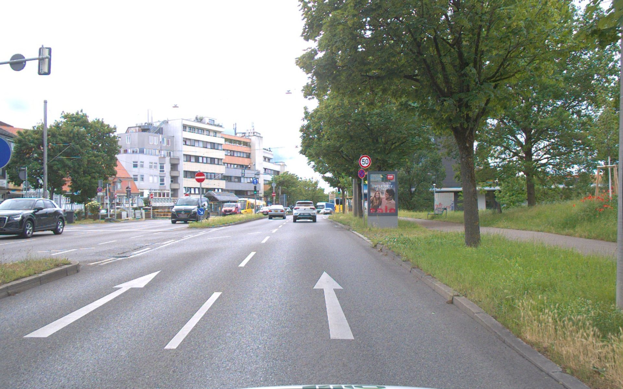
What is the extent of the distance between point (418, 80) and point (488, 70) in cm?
192

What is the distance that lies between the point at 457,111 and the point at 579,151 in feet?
65.5

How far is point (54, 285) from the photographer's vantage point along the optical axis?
876 centimetres

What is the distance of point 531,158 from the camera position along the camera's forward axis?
29256 millimetres

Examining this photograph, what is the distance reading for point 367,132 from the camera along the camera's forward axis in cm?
2691

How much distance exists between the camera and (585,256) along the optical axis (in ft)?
30.3

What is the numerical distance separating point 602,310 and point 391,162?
21514mm

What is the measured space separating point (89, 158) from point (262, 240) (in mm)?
44221

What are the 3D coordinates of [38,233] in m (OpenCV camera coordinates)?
(-10.81, 1.57, 20.33)

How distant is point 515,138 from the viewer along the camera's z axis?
3028cm

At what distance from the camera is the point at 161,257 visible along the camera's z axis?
42.3 ft

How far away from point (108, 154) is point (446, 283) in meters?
57.4

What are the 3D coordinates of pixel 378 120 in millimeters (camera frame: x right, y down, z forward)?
(3187, -3498, 26992)

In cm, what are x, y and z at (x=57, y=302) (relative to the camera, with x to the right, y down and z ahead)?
(-363, 149, 735)

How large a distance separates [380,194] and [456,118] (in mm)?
11996

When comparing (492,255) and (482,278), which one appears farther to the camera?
(492,255)

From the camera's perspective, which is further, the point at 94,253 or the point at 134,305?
the point at 94,253

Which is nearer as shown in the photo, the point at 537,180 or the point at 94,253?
the point at 94,253

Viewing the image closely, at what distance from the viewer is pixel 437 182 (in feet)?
245

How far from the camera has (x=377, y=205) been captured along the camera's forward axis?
24.2m

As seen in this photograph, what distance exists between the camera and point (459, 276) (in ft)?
28.1

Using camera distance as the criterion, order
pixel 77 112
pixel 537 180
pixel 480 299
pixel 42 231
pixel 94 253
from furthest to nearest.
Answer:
pixel 77 112 → pixel 537 180 → pixel 42 231 → pixel 94 253 → pixel 480 299

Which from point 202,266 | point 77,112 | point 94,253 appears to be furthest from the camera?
point 77,112
